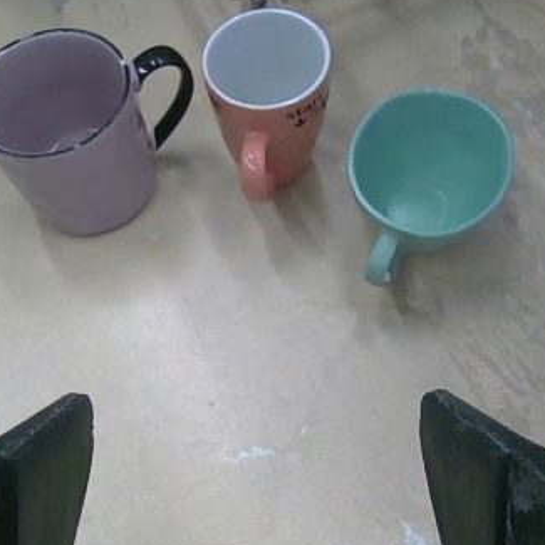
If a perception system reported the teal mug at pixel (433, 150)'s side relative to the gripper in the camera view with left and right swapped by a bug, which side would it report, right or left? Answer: left
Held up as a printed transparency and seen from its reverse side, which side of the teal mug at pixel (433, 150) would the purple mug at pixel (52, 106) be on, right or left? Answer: right
